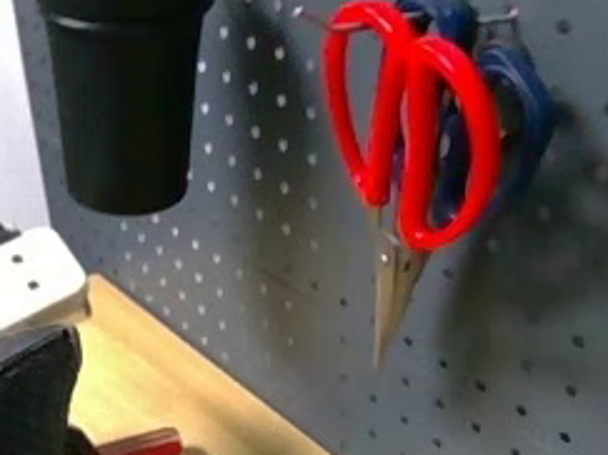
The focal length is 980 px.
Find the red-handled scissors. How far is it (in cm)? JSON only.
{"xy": [426, 68], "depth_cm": 32.9}
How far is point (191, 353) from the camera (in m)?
0.656
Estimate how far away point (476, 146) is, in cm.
33.3
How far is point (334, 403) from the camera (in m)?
0.576
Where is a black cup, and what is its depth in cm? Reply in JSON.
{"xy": [126, 41], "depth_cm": 42.5}
